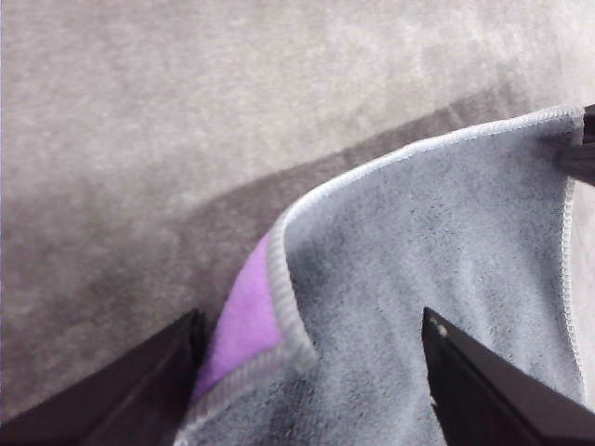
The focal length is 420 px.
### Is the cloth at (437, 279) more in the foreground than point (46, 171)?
no

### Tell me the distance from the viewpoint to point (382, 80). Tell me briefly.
I'd say 17.9 cm.

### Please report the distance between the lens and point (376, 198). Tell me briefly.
Maybe 16.6 cm.

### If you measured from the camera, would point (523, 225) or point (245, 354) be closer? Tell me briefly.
point (245, 354)

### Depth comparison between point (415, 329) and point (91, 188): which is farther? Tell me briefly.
Probably point (415, 329).

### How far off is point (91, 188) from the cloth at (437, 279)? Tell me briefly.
roughly 14.1 cm

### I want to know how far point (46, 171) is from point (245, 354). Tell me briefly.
Around 6.8 cm.

